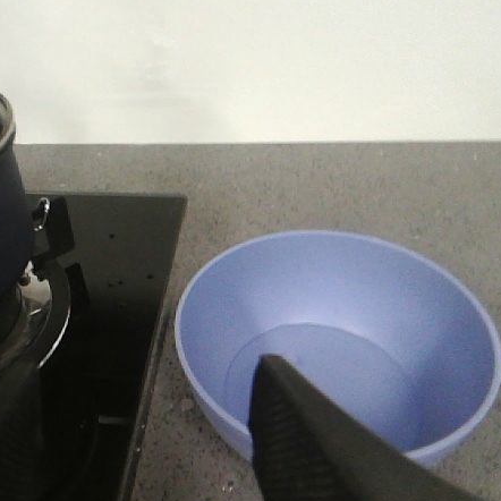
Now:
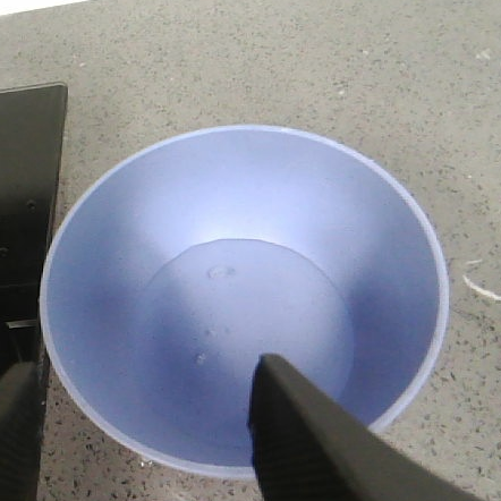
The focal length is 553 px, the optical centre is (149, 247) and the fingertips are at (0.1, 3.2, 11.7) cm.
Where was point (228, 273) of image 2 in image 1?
[312, 350]
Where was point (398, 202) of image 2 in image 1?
[463, 301]
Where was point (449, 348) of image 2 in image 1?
[499, 427]
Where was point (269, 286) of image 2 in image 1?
[347, 366]
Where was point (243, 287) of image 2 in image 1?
[324, 363]
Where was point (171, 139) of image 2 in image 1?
[275, 235]
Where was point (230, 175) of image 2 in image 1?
[324, 270]
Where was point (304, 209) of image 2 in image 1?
[383, 306]
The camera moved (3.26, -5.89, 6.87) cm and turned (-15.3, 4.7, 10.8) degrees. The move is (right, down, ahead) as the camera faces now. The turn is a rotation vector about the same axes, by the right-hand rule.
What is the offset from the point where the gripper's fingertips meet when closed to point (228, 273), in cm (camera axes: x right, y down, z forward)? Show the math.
Match in image 1: (312, 350)
Lens distortion: small
Corrected for the turn = (312, 350) rotated by (15.3, -4.7, -10.8) degrees = (265, 174)
Parallax in y = 174 - 273 = -99 px
Pixels from centre = 174 - 247 = -73 px
Depth = (focal length * move down - pixels from centre * move ahead) / parallax = (553 * (-5.89) - (-73) * 6.87) / (-99) = (-3257.17 - (-501.51)) / (-99) = -2755.66 / (-99) = 27.8 cm
Right of the camera = (x - centre x) * depth / focal length = (228 - 149) * 27.8 / 553 = 4.0 cm
Down from the camera = (y - centre y) * depth / focal length = (273 - 247) * 27.8 / 553 = 1.3 cm
Offset = (right, down, depth) - fingertips = (4.0, 1.3, 27.8) - (0.1, 3.2, 11.7) = (3.9, -1.9, 16.1) cm
Would closing now pinch that exact spot? no
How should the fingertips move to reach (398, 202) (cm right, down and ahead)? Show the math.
Match in image 1: (463, 301)
Lens distortion: small
Corrected for the turn = (463, 301) rotated by (15.3, -4.7, -10.8) degrees = (403, 99)
Parallax in y = 99 - 202 = -103 px
Pixels from centre = 99 - 247 = -148 px
Depth = (focal length * move down - pixels from centre * move ahead) / parallax = (553 * (-5.89) - (-148) * 6.87) / (-103) = (-3257.17 - (-1016.76)) / (-103) = -2240.41 / (-103) = 21.8 cm
Right of the camera = (x - centre x) * depth / focal length = (398 - 149) * 21.8 / 553 = 9.8 cm
Down from the camera = (y - centre y) * depth / focal length = (202 - 247) * 21.8 / 553 = -1.8 cm
Offset = (right, down, depth) - fingertips = (9.8, -1.8, 21.8) - (0.1, 3.2, 11.7) = (9.7, -5.0, 10.1) cm
Would closing now pinch that exact spot? no
